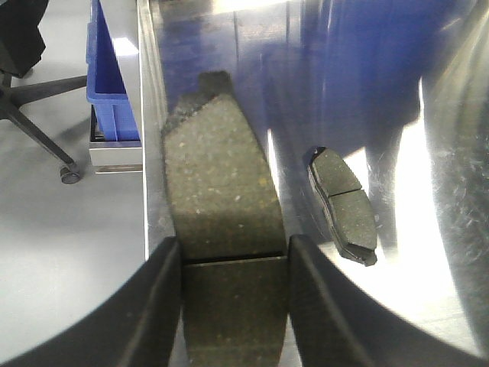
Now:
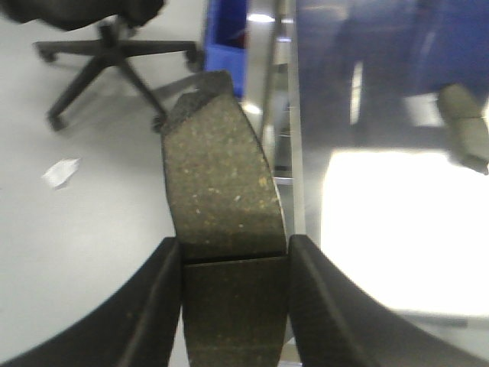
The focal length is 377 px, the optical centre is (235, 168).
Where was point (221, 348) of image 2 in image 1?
moved
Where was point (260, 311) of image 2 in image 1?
moved
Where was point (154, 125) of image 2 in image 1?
[63, 177]
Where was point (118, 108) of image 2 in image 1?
[19, 163]
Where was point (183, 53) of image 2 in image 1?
[84, 89]
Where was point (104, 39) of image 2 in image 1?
out of view
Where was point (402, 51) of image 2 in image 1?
[266, 116]
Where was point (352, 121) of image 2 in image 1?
hidden
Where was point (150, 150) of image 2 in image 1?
[62, 205]
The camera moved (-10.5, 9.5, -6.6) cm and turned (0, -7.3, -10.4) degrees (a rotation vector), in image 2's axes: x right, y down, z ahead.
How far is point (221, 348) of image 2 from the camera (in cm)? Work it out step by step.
Match in image 1: it moved, so can't triangulate
Depth ≈ 11.8 cm
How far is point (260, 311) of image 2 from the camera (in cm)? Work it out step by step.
Match in image 1: it moved, so can't triangulate
Depth ≈ 11.5 cm
